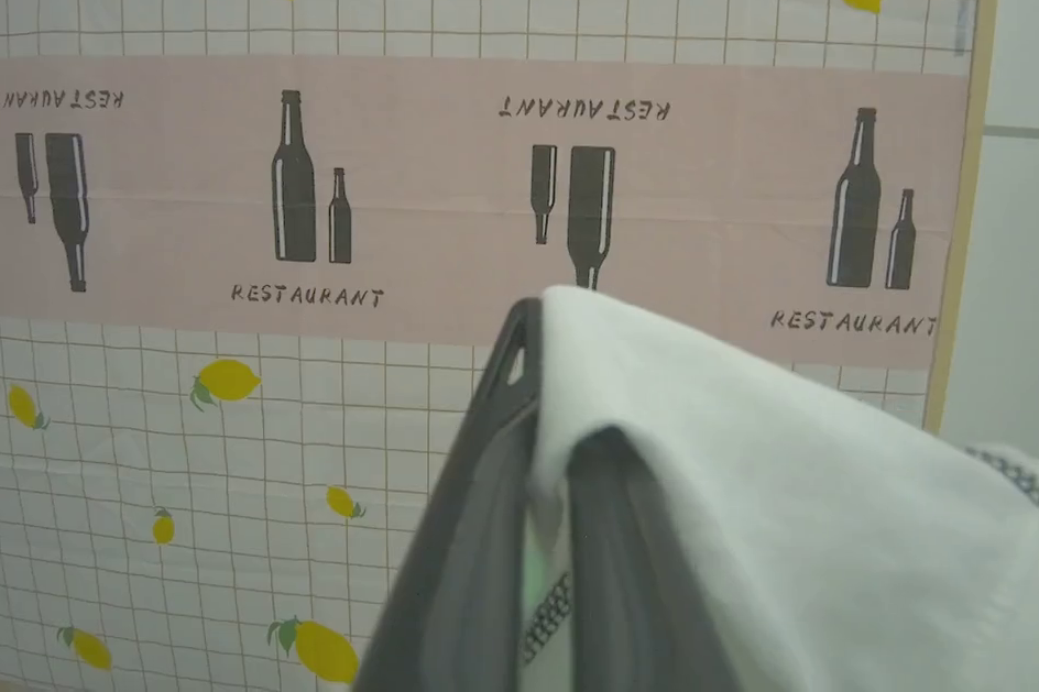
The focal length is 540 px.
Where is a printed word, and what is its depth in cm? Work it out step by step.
Pixel: (520, 107)
Edge pixels: (502, 106), (669, 111)
Size in the image = sqrt((669 - 502)^2 + (111 - 106)^2) = 167 px
Actual size: about 17.1 cm
Distance from the camera = focal length * actual size / size in the image = 540 * 17.1 / 167 = 55.3 cm
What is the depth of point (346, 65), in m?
0.561
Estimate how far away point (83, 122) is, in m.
0.584
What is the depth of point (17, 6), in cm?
56.9
